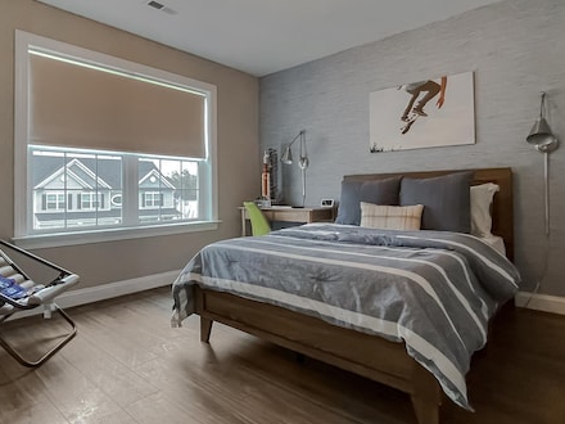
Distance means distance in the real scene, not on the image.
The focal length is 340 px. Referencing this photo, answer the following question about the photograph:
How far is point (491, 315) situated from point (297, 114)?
304 cm

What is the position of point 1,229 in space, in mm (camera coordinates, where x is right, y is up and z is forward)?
(-2176, -128, 2544)

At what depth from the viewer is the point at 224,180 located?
13.9ft

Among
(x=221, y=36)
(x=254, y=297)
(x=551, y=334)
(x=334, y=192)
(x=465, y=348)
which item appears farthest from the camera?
(x=334, y=192)

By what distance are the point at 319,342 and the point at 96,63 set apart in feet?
9.87

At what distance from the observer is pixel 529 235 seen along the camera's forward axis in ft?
9.72

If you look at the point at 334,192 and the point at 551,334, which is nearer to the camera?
the point at 551,334

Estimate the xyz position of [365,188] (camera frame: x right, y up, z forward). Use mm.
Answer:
(766, 240, 3307)

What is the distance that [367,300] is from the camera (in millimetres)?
1553

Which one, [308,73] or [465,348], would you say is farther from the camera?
[308,73]

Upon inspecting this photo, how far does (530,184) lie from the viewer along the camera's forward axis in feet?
9.61

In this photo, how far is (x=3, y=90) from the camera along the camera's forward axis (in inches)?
97.2

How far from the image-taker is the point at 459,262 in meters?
1.86

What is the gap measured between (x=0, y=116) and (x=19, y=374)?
1.89 meters

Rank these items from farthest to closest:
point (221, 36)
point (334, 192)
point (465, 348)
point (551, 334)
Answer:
point (334, 192), point (221, 36), point (551, 334), point (465, 348)

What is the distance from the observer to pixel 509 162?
3.01 meters

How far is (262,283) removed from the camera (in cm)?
191

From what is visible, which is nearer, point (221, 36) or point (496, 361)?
point (496, 361)

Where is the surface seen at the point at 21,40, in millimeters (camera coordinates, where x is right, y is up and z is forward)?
(-2096, 1374, 2522)

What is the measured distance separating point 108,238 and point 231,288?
5.75 ft

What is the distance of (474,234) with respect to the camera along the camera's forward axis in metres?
2.83

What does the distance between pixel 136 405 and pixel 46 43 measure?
2.83 m

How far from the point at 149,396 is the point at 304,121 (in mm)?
3337
